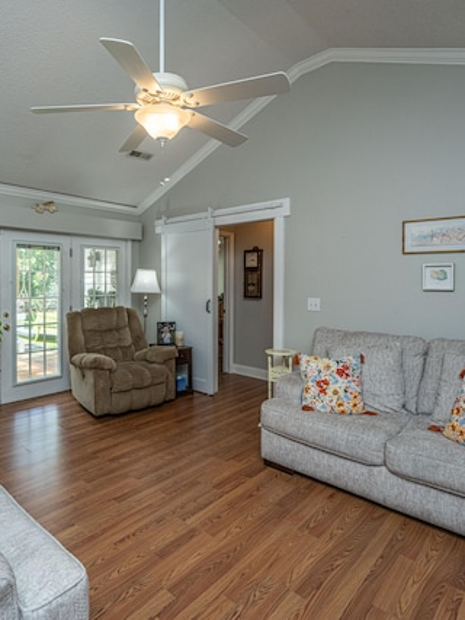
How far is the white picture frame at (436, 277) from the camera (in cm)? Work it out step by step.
Edge pixels: (421, 277), (454, 277)
Real span: about 25.2 cm
Span in pixels = 454 - 421 = 33 px
Focal length: about 400 px
Depth = focal length * real span / span in pixels = 400 * 25.2 / 33 = 305.5 cm
